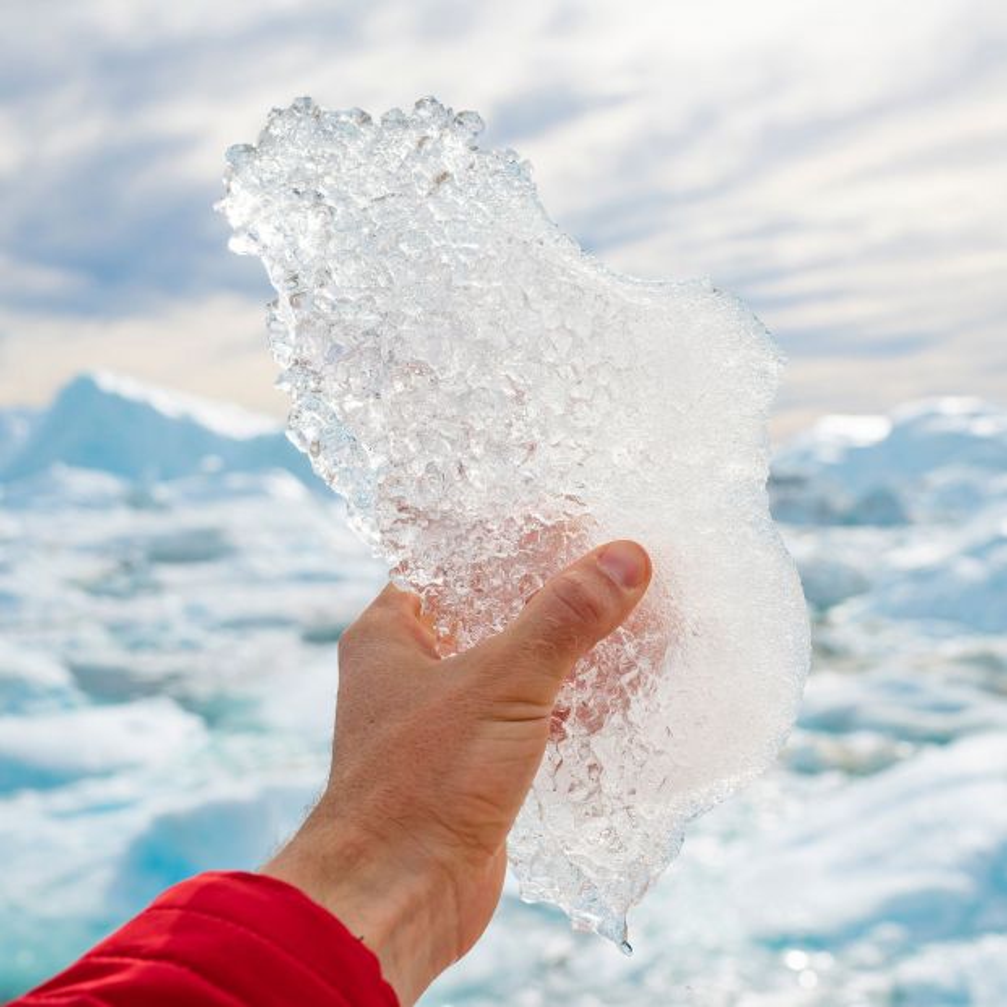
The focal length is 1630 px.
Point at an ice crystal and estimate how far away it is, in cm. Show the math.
Pixel: (539, 462)
Edge pixels: (305, 99), (720, 793)
Size in pixels = √((720 - 305)² + (793 - 99)²) = 809 px
Physical size ≈ 27.0 cm
Distance = focal length · physical size / size in pixels = 1630 · 27.0 / 809 = 54.4 cm
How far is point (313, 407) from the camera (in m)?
0.553
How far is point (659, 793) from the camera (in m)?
0.538
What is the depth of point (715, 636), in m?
0.538
